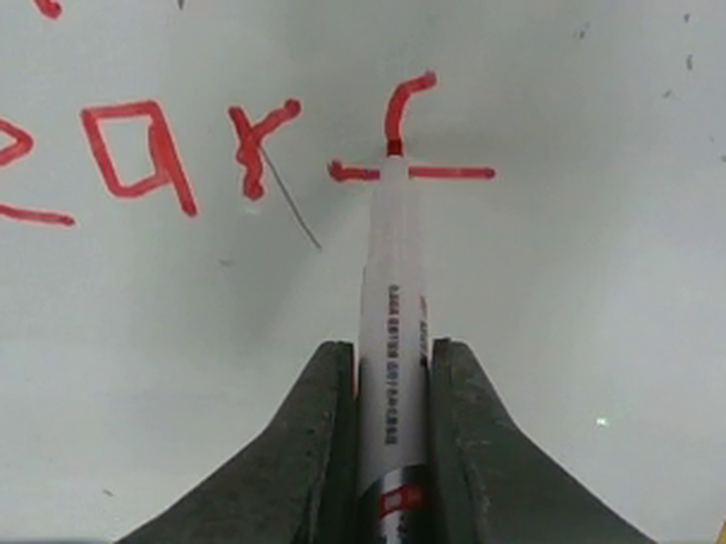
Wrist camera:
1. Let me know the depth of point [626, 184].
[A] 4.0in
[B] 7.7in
B
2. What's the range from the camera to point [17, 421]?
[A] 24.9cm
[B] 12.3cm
A
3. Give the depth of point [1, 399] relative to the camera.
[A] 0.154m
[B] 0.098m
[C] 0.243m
C
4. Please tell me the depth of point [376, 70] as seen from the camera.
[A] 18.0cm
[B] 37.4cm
A
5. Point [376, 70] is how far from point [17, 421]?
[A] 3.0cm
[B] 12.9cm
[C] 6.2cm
B
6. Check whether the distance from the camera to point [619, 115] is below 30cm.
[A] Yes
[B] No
A
